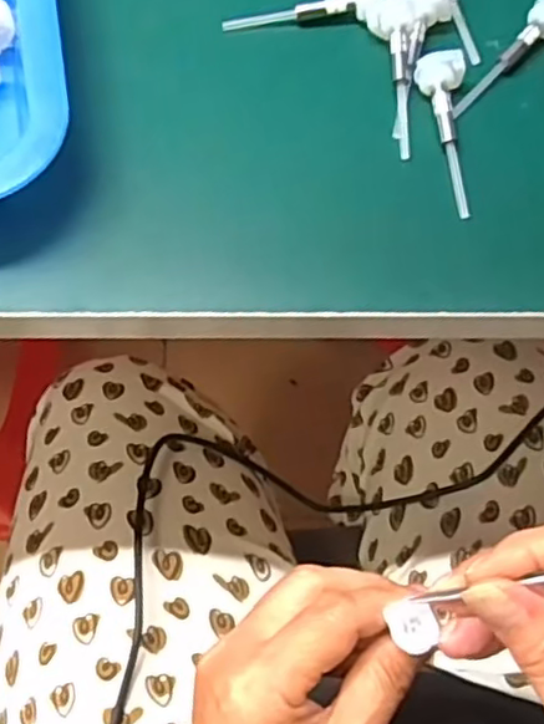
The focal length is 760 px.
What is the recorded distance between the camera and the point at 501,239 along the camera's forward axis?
28.9cm

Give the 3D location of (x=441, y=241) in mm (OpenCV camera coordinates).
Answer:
(63, -44, 286)

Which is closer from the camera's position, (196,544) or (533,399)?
(196,544)

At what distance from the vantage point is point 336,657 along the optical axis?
0.26m

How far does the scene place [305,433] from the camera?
1033mm

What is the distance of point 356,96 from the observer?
0.31 metres

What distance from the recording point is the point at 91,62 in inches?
12.29

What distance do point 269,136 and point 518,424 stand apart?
0.984 feet

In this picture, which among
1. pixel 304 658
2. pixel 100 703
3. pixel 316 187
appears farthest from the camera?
pixel 100 703

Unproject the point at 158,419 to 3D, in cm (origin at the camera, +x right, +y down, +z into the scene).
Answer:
(-8.0, 4.1, 53.6)

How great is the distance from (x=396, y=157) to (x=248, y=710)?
0.21m

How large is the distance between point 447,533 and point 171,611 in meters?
0.18

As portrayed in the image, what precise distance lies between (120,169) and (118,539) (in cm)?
25.3

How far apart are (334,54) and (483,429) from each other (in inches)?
11.53

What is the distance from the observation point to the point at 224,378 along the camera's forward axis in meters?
1.02

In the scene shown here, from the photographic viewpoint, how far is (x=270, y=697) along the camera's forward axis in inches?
9.74

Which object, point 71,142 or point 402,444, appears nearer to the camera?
point 71,142

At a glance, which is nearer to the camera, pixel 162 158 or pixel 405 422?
pixel 162 158

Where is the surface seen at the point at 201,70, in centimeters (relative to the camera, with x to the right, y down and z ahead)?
(-2.9, -11.9, 31.3)

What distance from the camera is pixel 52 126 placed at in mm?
261

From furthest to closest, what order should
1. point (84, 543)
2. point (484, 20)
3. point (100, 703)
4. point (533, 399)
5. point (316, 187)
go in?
point (533, 399)
point (84, 543)
point (100, 703)
point (484, 20)
point (316, 187)

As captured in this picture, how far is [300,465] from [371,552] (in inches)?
20.43

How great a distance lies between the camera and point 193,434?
1.783 ft
